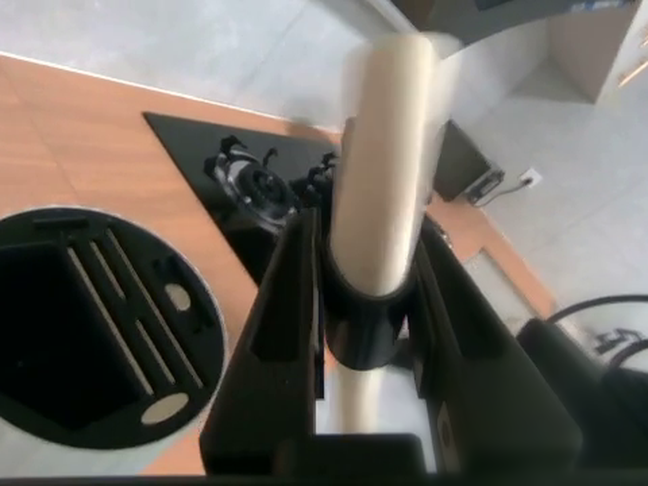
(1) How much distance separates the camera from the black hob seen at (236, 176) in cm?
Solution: Roughly 69.3cm.
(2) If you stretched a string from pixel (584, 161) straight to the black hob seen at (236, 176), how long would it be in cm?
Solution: That's roughly 154.1cm.
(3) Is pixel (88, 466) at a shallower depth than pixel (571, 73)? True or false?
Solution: True
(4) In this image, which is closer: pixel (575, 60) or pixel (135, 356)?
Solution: Should be pixel (135, 356).
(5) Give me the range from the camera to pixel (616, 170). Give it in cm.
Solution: It's about 165.2cm away.
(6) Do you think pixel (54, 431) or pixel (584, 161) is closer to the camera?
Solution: That would be pixel (54, 431).
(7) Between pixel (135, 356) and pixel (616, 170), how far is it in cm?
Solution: Around 190.1cm.
